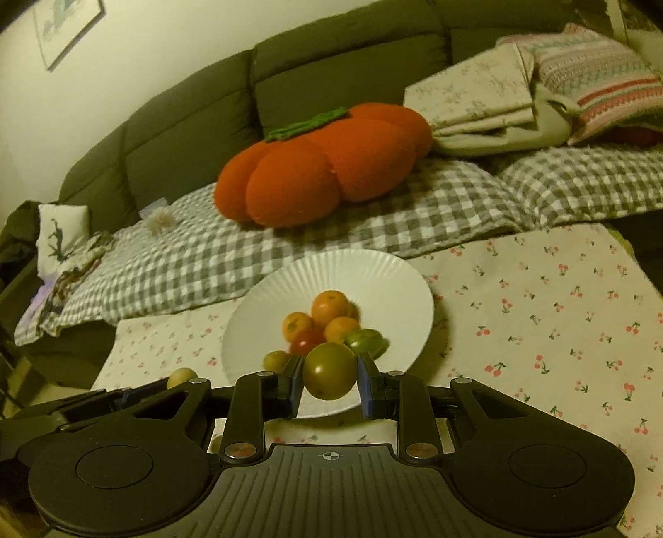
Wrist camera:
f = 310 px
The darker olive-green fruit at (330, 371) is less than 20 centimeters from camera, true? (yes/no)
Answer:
Yes.
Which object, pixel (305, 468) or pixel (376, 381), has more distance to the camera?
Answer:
Pixel (376, 381).
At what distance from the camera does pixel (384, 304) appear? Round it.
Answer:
31 centimeters.
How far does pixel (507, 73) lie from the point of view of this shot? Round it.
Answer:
39 centimeters.
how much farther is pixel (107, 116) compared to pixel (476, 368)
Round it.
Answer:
71 centimeters.
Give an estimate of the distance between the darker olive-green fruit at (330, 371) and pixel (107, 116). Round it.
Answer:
152 centimeters.
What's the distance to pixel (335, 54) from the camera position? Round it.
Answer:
68 centimeters.
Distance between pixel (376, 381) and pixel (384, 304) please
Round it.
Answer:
21 centimeters.
